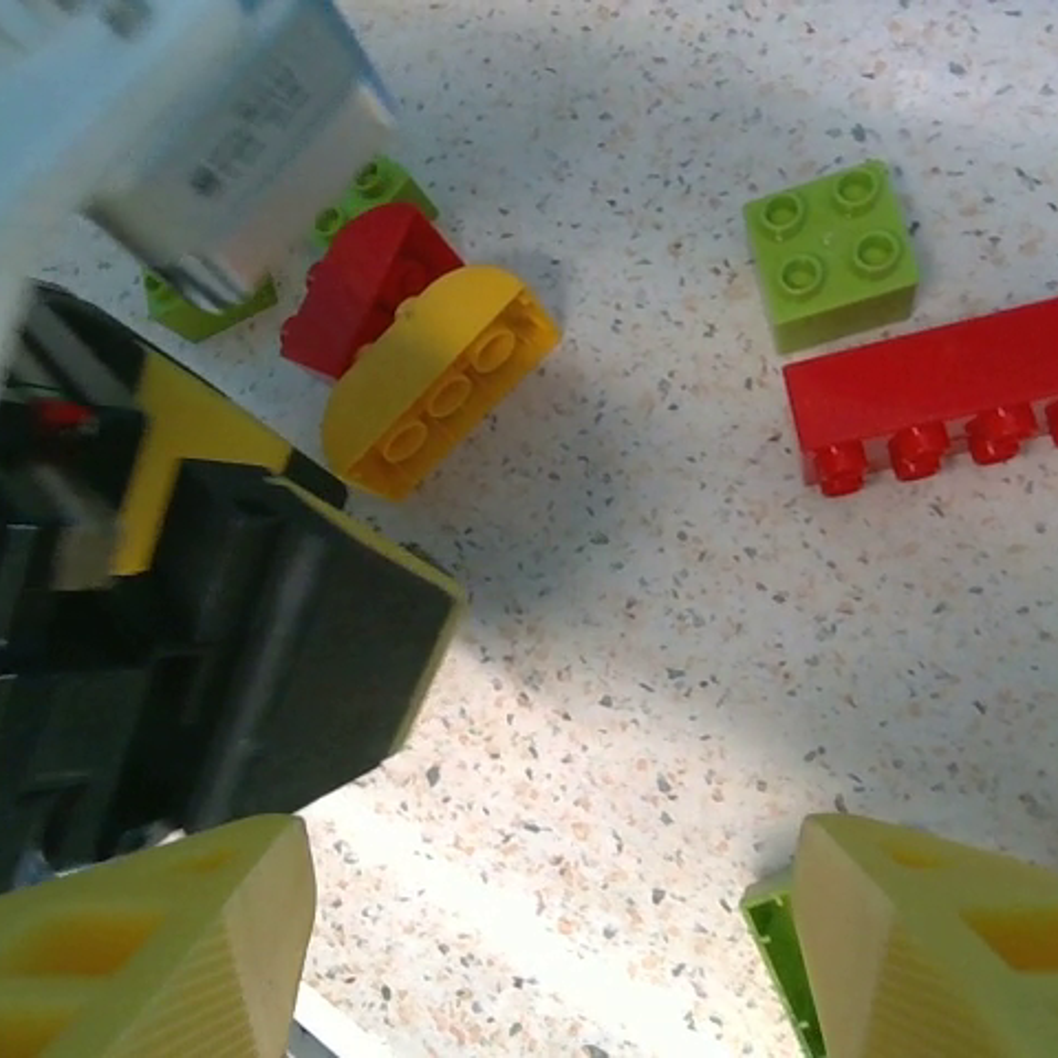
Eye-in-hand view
The estimated depth of the long red brick near (966, 386) from the camera is 16.5 cm.
Width-wise, the green square brick near (834, 247) comes in at 3.3 cm.
The green square brick near (834, 247) appears at a camera distance of 19.0 cm.
